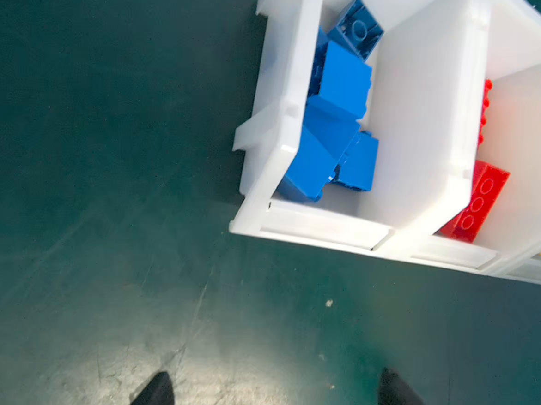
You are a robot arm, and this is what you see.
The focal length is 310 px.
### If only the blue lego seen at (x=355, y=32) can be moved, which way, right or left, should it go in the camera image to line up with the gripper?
left

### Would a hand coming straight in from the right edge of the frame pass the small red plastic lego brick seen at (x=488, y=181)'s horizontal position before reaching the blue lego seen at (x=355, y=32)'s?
yes

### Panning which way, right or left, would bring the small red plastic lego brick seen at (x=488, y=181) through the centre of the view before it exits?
right

